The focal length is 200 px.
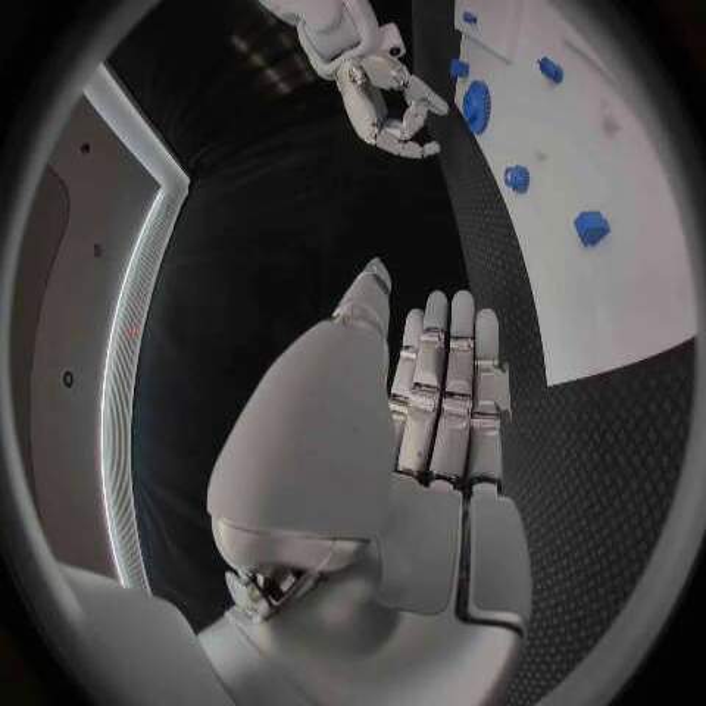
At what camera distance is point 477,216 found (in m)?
0.219

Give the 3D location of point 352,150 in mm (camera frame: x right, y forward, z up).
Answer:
(-20, 793, 802)

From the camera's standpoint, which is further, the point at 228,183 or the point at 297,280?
the point at 228,183

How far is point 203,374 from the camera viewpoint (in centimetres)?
67.0

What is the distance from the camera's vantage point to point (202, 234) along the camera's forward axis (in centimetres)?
90.6

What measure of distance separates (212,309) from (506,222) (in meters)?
0.995

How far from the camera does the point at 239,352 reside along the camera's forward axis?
2.199 ft

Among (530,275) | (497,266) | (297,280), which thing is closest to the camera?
(530,275)

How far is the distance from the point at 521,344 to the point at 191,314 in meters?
1.148

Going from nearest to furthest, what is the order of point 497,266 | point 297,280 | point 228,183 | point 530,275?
point 530,275 < point 497,266 < point 297,280 < point 228,183

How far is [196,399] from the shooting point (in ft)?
2.116

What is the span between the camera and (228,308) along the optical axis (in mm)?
732

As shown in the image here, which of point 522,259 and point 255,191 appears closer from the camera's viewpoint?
point 522,259

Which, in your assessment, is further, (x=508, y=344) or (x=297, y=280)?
(x=297, y=280)

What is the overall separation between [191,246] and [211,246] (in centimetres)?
21.7

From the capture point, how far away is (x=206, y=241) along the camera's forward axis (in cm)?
88.0

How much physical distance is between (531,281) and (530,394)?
0.273 ft

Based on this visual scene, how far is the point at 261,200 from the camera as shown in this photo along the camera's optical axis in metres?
0.876

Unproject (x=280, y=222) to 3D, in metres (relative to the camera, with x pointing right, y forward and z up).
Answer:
(-0.350, 0.806, 0.482)

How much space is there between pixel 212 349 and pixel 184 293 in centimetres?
42.9

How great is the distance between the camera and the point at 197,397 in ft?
2.119

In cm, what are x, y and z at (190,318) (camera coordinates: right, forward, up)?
(-80.1, 76.1, 13.6)

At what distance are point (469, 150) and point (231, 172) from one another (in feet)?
5.012
